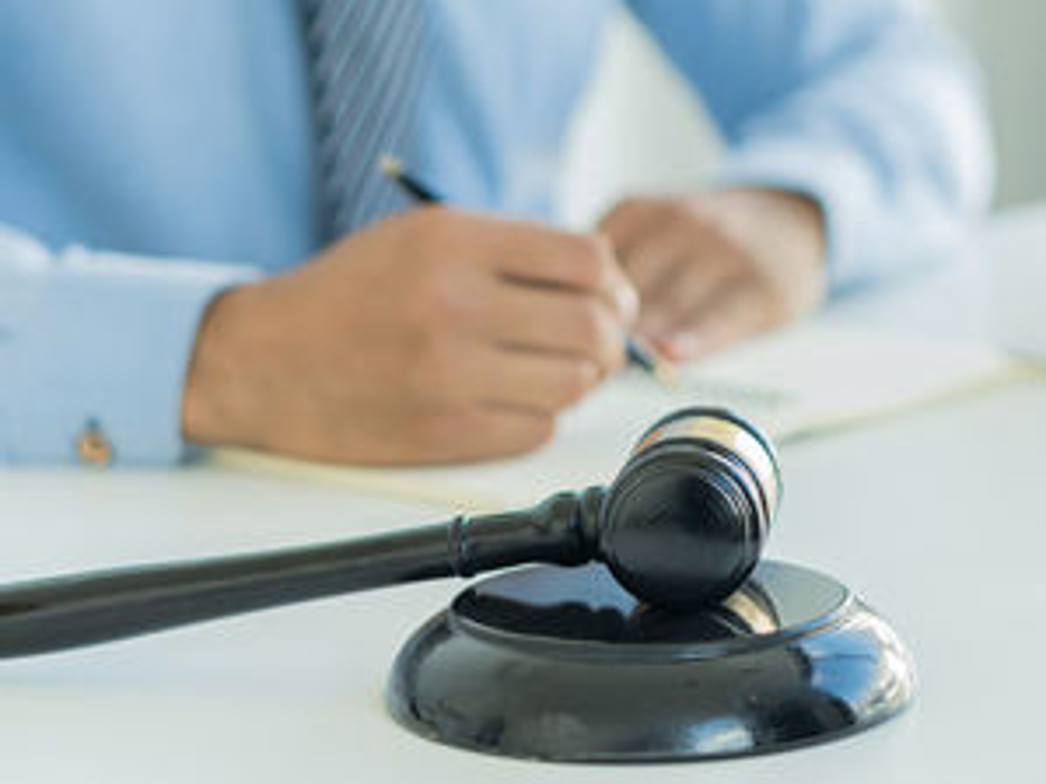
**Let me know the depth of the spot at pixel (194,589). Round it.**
Relative to the camera, the spot at pixel (194,589) sits at a depth of 1.0 m.

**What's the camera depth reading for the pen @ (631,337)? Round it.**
The camera is separated from the pen @ (631,337) by 1.3 m.

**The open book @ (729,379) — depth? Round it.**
The camera is separated from the open book @ (729,379) by 1.4 m.

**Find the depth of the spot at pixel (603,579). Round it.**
The spot at pixel (603,579) appears at a camera distance of 1.0 m.

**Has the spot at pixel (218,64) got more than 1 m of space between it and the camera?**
Yes

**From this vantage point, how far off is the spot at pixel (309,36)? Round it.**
The camera's distance to the spot at pixel (309,36) comes out to 1.5 m.

